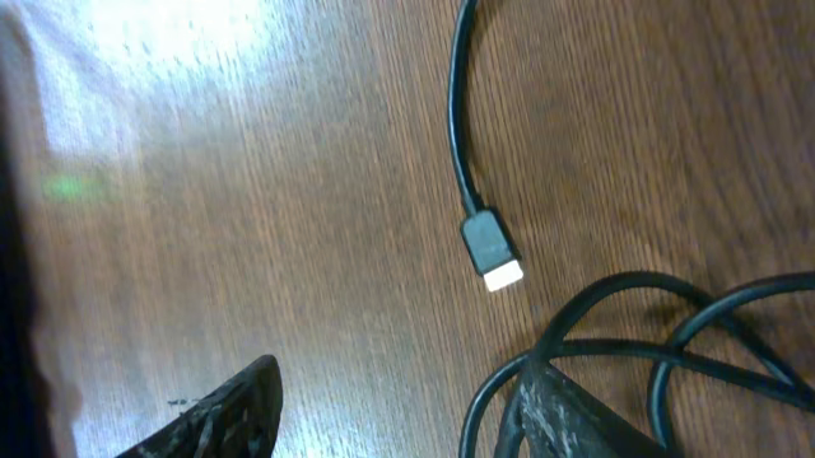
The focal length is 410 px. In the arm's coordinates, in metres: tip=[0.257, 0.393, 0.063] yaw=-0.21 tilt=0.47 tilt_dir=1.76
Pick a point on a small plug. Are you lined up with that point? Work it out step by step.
Small plug: pixel (490, 248)
Where the gripper would land: (440, 314)
Offset right in the image ~ 0.020 m
Offset up in the image ~ 0.029 m
Image right, in the arm's axes = (cos(yaw), sin(yaw)) = (cos(-0.21), sin(-0.21)) = (0.978, -0.208)
Image up, in the arm's axes = (-sin(yaw), cos(yaw)) = (0.208, 0.978)
Move = offset right * image right + offset up * image up = 0.020 * (0.978, -0.208) + 0.029 * (0.208, 0.978) = (0.026, 0.024) m
Target = tip + move = (0.257, 0.393) + (0.026, 0.024) = (0.283, 0.417) m
Length of the move = sqrt(0.026**2 + 0.024**2) = 0.035 m
Lined up (within 0.02 m)? 0.035 >= 0.02, so no
